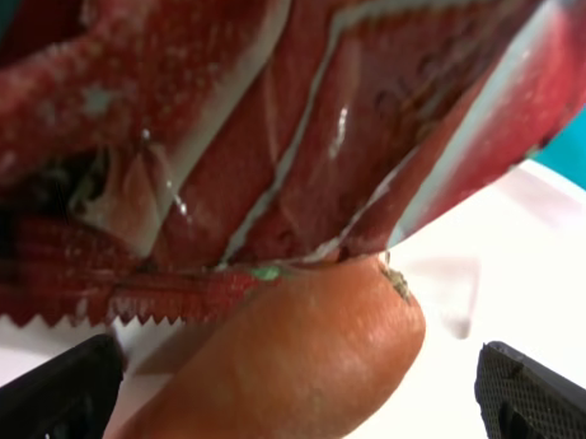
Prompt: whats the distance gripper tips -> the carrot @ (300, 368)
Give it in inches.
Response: roughly 0.9 in

